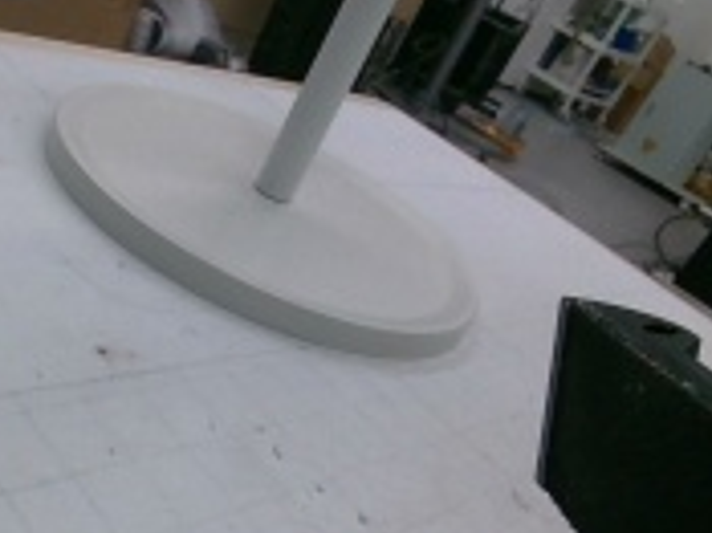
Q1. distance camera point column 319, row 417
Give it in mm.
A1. 287 millimeters

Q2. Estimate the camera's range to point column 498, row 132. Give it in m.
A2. 4.312 meters

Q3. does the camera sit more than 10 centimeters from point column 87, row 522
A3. yes

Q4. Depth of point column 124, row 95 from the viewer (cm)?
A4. 43.1 centimeters

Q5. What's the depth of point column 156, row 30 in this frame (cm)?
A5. 255.8 centimeters

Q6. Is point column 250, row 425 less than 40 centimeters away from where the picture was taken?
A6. yes

